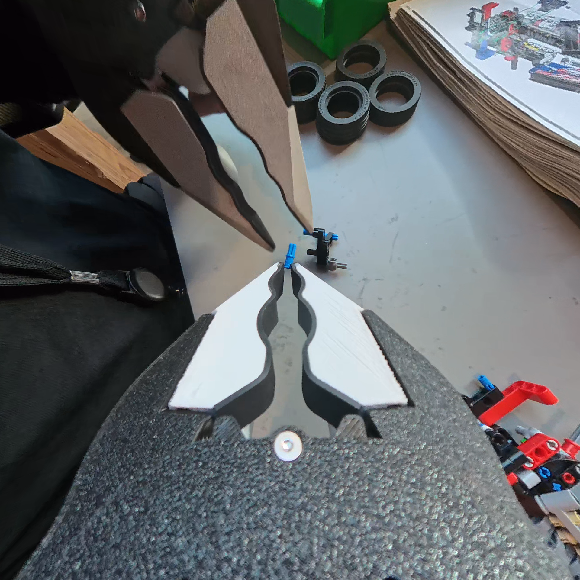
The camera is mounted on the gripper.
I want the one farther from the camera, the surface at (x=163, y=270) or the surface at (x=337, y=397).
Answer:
surface at (x=163, y=270)
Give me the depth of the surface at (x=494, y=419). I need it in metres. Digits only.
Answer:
0.156
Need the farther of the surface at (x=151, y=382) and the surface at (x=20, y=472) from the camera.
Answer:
surface at (x=20, y=472)
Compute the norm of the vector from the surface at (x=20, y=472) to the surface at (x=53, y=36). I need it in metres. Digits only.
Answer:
0.204
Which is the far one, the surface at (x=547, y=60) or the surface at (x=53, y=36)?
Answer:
surface at (x=547, y=60)
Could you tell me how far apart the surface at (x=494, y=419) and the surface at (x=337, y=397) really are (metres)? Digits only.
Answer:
0.159
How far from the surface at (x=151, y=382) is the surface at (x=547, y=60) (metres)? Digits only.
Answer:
0.315
